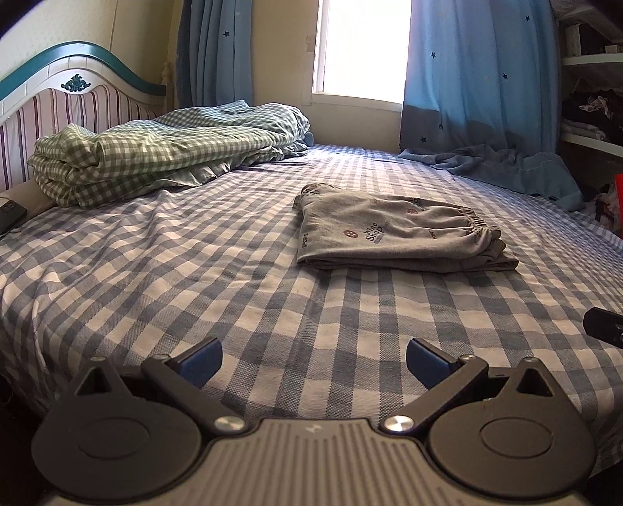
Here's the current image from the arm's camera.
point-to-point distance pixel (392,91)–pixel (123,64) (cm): 141.0
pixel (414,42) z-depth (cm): 108.9
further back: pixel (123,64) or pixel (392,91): pixel (392,91)
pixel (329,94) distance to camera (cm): 132.4
